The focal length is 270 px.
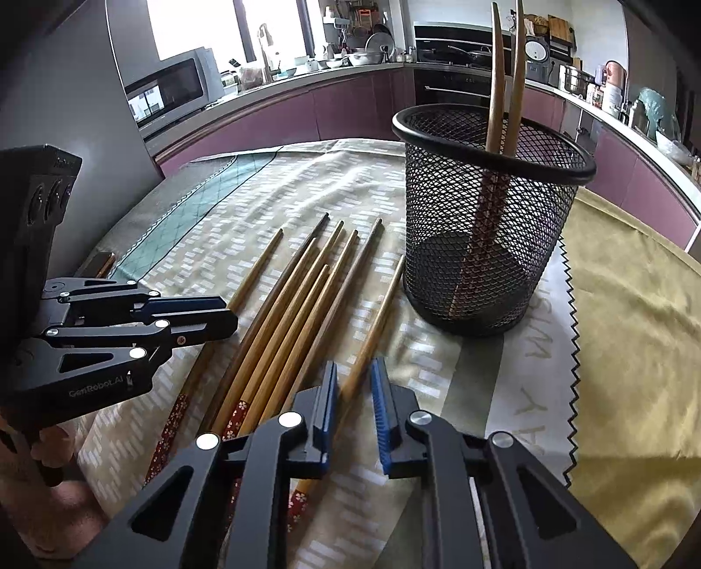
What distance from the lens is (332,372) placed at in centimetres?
11.0

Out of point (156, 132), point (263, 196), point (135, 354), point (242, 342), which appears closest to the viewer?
point (135, 354)

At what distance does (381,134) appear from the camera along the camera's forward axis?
165.2 cm

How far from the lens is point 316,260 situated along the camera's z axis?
6.93 inches

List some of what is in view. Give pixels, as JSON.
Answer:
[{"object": "microwave", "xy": [175, 92]}, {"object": "black mesh holder", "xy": [482, 219]}]

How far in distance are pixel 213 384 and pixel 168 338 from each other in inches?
1.60

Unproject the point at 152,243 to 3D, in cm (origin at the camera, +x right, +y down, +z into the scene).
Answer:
(-23.3, -7.0, 24.5)

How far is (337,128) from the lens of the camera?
114.0 centimetres

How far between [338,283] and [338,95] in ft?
4.446

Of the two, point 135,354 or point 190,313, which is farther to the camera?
point 190,313

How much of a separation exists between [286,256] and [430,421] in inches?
6.08

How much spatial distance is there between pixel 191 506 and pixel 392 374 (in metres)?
0.104

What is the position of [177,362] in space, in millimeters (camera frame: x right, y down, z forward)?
(-113, 38, 145)

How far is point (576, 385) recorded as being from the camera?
10.2 centimetres

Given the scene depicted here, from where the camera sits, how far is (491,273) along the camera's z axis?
101mm

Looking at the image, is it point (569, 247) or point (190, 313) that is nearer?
point (190, 313)

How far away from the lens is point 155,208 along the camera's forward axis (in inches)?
12.24

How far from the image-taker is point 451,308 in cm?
12.7
